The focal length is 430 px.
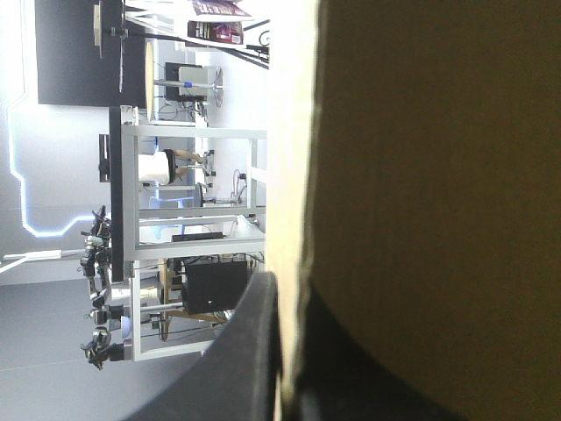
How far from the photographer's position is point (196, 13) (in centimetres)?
228.0

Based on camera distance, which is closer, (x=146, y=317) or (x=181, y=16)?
(x=181, y=16)

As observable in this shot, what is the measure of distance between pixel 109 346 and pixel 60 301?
1927 millimetres

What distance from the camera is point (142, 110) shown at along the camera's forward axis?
17.344 feet

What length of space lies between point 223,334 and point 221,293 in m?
3.64

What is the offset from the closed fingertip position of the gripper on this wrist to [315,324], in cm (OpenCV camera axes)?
(0.6, -0.5, -3.4)

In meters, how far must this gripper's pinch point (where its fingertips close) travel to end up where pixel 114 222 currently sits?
2.13

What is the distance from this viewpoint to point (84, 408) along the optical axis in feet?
11.50

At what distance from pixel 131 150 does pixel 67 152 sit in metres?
3.31

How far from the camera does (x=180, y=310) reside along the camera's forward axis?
12.770 ft

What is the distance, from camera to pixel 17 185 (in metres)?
4.81

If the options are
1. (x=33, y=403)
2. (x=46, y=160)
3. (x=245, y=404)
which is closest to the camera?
(x=245, y=404)

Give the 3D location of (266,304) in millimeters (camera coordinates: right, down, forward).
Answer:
(-2, 26, 96)

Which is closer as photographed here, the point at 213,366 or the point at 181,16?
the point at 213,366

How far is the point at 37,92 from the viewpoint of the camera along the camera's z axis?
15.481 ft

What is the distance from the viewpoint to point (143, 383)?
12.341 ft

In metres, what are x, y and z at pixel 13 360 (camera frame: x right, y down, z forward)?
(-2.366, 1.537, 3.931)

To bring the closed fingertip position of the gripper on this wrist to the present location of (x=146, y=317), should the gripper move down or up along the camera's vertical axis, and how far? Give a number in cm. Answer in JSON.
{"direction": "down", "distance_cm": 111.0}

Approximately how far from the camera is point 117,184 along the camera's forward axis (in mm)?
2045

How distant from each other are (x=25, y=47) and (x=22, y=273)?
249.6 cm

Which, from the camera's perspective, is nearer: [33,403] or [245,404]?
[245,404]

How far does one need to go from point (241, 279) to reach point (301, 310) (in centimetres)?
361.9

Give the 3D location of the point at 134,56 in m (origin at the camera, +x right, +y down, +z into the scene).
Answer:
(-1.641, -1.528, 5.026)

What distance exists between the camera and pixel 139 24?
2686 millimetres

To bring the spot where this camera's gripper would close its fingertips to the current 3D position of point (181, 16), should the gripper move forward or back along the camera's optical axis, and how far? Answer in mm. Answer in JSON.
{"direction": "forward", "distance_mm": 2201}

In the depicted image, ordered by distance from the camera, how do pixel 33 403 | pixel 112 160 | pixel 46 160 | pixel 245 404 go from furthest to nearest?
1. pixel 46 160
2. pixel 33 403
3. pixel 112 160
4. pixel 245 404

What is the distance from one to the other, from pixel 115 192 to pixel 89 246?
3.433 ft
